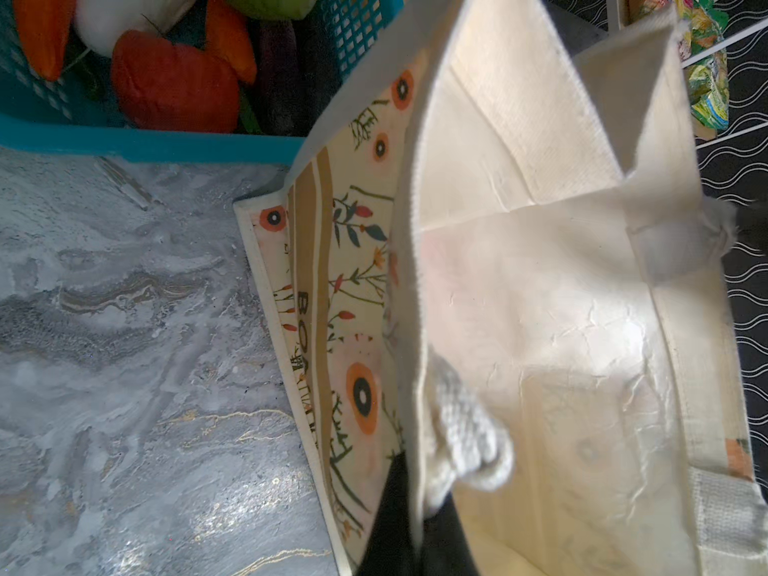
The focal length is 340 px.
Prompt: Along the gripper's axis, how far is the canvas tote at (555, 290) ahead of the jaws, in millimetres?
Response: 139mm

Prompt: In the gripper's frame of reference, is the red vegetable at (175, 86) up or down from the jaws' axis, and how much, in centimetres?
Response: Up 9.6cm

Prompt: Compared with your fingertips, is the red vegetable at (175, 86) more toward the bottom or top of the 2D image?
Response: Top

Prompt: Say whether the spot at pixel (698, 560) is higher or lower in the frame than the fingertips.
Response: Lower

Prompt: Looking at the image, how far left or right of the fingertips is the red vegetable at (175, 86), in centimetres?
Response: Left 15.7cm

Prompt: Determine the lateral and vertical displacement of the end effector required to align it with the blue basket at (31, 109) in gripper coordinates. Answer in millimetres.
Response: Left 211mm, up 84mm

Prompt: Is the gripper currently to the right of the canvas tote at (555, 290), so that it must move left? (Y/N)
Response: N

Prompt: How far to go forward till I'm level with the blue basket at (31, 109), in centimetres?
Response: 14.6cm

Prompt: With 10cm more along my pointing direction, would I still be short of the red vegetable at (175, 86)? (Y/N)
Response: Y

